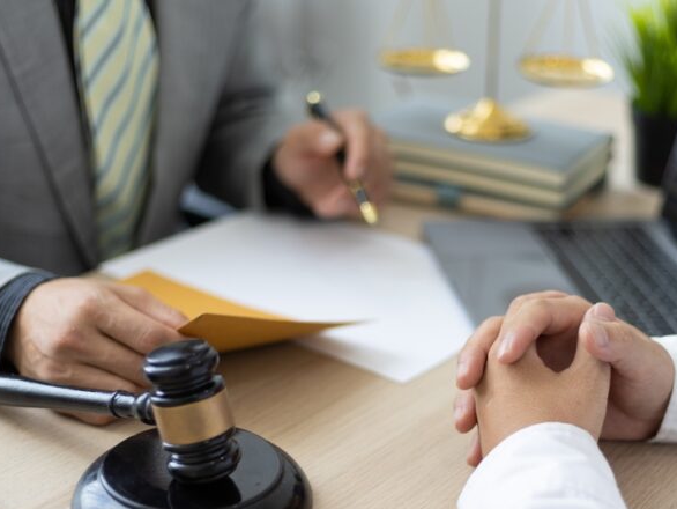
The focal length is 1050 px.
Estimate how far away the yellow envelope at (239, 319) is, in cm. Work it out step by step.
Edges: (126, 277), (334, 328)
Physical span ≈ 19.3 cm
Span in pixels = sqrt((334 - 126)^2 + (328 - 277)^2) = 214 px
Depth = focal length * physical span / span in pixels = 1050 * 19.3 / 214 = 94.7 cm
